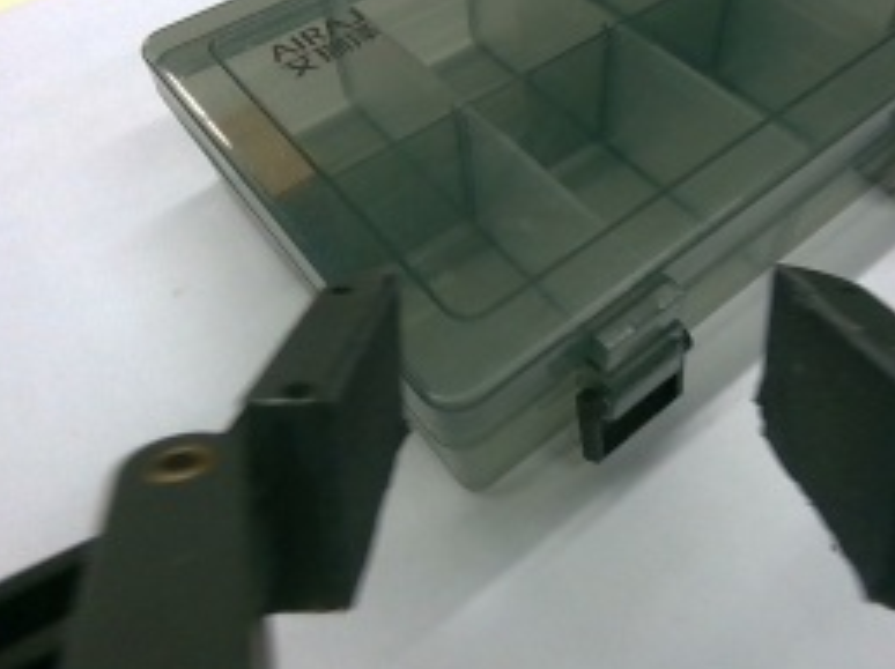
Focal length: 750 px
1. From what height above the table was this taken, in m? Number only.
0.158
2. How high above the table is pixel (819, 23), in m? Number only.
0.040
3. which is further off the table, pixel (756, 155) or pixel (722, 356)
pixel (756, 155)
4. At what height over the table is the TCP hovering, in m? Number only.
0.065
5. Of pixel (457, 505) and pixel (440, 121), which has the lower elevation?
pixel (457, 505)
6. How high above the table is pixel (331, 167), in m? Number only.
0.043
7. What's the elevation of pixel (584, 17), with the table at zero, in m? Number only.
0.040
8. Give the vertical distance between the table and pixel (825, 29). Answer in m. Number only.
0.040
